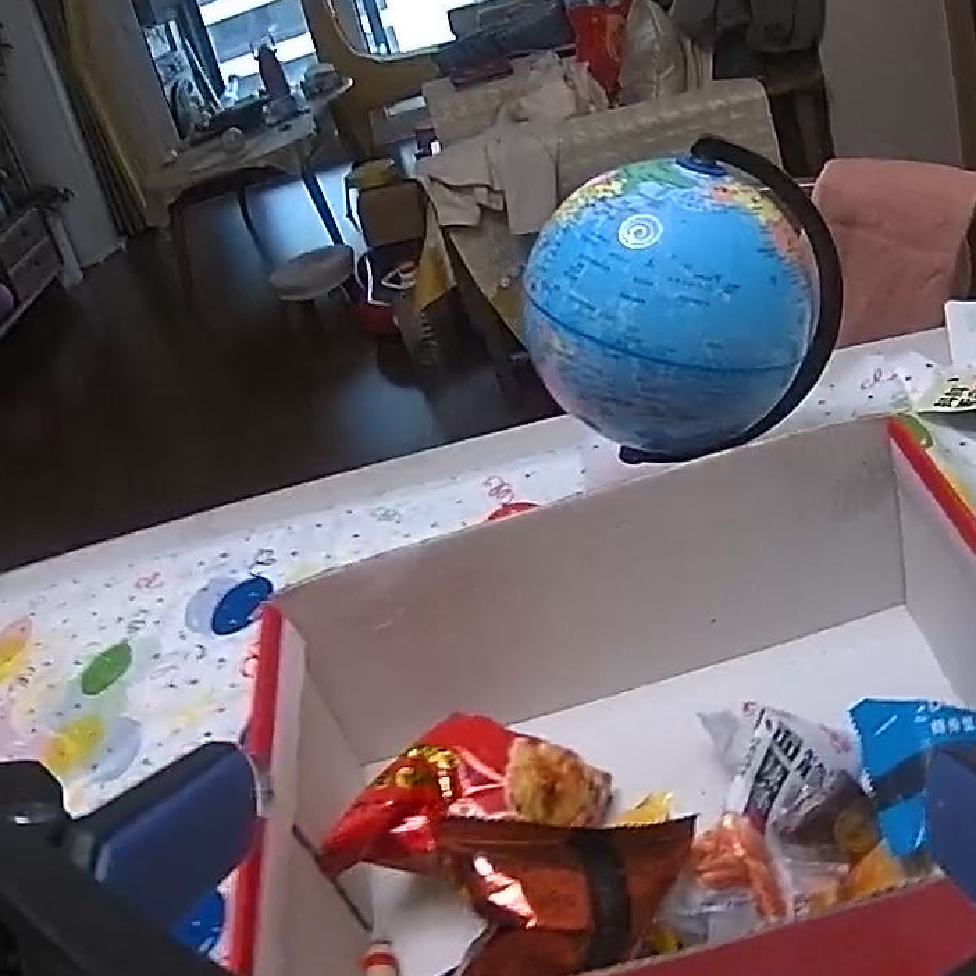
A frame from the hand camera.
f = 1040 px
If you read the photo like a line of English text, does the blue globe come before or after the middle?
After.
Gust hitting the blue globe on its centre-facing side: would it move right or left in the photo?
Right.
